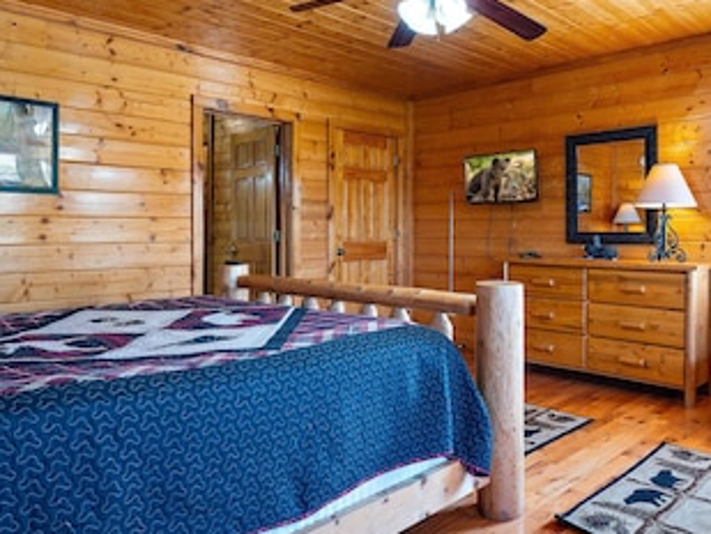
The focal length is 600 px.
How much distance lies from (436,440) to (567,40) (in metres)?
3.15

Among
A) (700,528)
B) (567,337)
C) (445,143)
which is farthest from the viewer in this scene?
(445,143)

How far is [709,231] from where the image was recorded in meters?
3.96

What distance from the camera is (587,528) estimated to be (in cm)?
230

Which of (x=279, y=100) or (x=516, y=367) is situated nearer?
(x=516, y=367)

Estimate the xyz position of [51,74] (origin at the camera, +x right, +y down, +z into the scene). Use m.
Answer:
(-1.81, -1.18, 3.73)

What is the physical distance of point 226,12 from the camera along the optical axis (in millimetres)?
3646

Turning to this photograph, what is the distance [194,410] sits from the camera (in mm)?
1556

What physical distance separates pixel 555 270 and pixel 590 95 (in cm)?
142

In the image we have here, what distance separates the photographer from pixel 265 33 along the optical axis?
4004mm

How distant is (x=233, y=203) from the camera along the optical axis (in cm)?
561

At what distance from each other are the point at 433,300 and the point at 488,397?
429 millimetres

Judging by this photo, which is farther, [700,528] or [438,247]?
[438,247]

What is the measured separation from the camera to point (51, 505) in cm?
134

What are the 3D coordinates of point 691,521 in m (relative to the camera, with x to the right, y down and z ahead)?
(1.33, 0.99, 2.33)

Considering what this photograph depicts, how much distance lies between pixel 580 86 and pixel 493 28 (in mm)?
1186

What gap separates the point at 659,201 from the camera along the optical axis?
3.83m

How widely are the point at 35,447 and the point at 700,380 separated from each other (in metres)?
3.89

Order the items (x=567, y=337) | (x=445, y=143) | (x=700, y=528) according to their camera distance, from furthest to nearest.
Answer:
(x=445, y=143) → (x=567, y=337) → (x=700, y=528)

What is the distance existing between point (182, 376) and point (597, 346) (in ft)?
11.0

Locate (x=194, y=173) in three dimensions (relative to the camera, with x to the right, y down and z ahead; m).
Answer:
(-1.13, -0.69, 4.39)

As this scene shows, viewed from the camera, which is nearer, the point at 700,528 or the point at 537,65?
the point at 700,528

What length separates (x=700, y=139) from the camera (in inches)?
155
